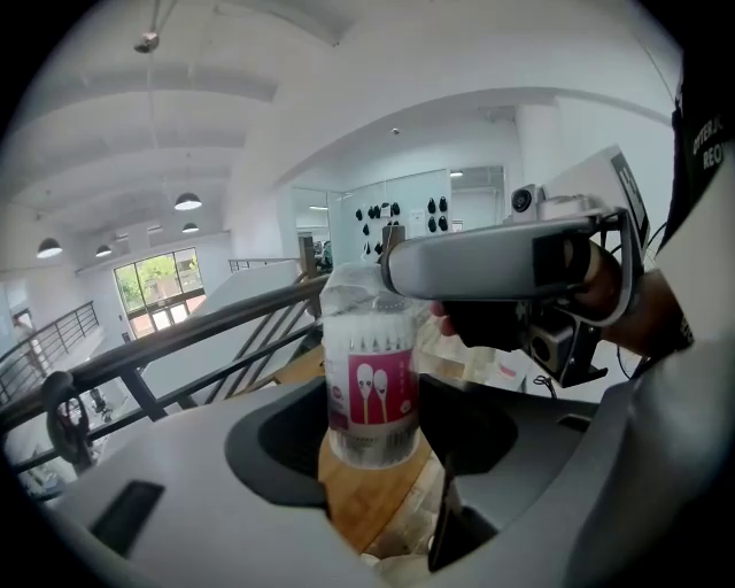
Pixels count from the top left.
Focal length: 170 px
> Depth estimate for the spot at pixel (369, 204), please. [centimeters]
350.7cm.
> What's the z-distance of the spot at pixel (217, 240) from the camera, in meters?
5.121m.
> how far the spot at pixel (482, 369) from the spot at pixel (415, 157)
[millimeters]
3393mm.
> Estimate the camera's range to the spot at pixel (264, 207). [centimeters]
296.1cm.
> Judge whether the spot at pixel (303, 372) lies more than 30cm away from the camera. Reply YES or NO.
YES.
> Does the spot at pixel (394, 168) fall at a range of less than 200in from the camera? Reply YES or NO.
YES.
